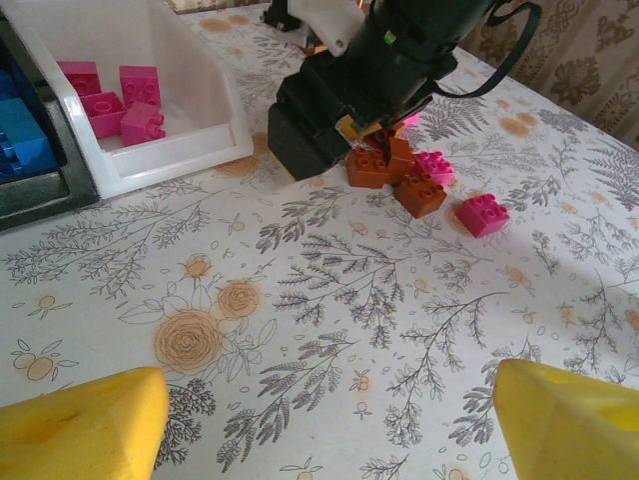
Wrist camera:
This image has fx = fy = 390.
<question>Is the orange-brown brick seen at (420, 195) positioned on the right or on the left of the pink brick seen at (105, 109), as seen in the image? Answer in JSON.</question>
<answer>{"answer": "right"}</answer>
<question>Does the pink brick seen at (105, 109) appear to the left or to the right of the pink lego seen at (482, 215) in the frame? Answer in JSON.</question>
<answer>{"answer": "left"}</answer>
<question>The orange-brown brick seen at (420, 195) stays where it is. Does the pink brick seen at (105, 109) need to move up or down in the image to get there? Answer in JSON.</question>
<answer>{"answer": "down"}</answer>
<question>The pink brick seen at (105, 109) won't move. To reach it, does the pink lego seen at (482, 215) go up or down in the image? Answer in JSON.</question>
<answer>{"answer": "up"}</answer>
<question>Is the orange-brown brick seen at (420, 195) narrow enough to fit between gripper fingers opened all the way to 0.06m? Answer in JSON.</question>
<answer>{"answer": true}</answer>
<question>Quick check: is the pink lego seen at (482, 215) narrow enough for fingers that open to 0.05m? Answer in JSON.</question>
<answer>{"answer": true}</answer>
